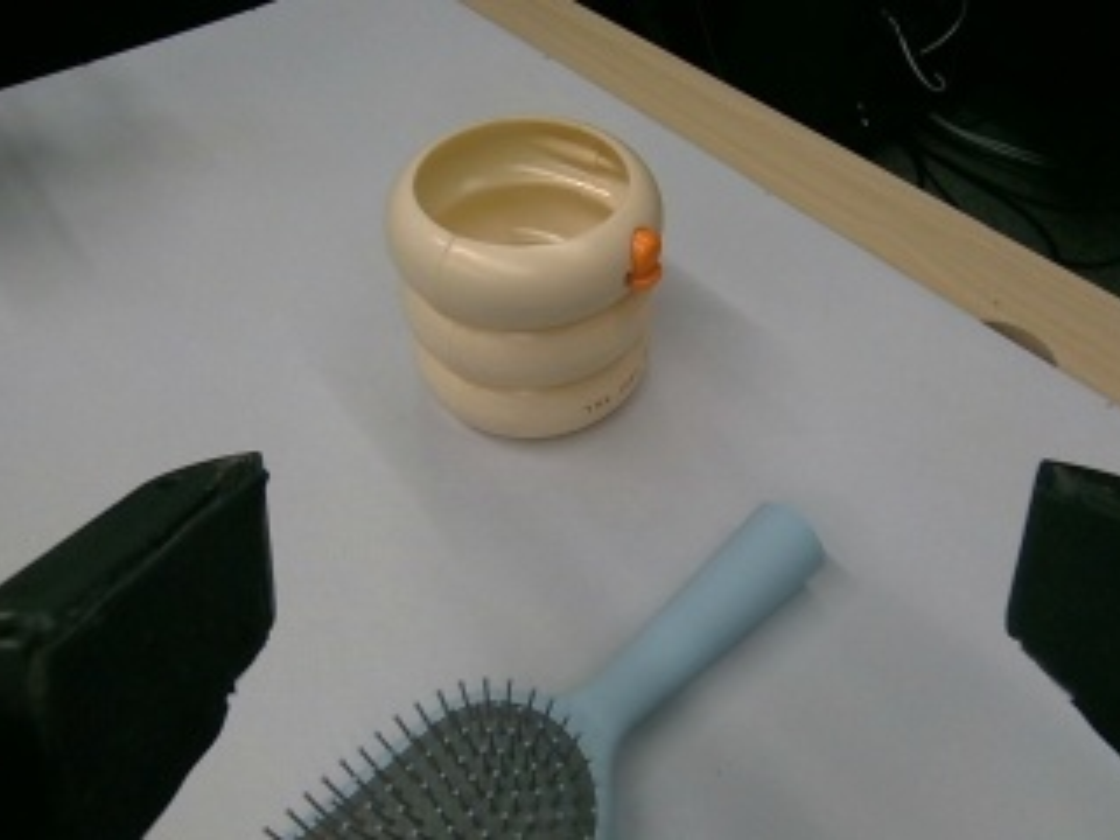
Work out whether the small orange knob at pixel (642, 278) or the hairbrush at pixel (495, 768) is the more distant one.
small orange knob

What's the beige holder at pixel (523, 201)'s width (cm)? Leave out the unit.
8.8

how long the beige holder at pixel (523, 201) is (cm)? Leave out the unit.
12.5

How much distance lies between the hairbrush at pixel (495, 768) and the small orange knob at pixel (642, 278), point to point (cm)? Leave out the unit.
16.7

